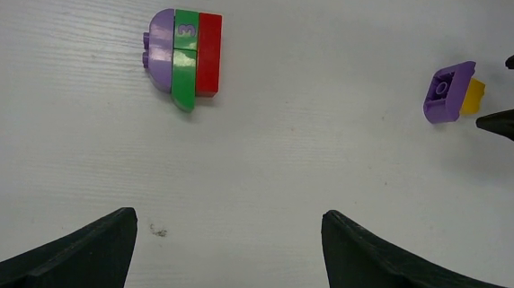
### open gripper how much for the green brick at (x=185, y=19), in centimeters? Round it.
2 cm, roughly.

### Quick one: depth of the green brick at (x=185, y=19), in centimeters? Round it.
About 28 cm from the camera.

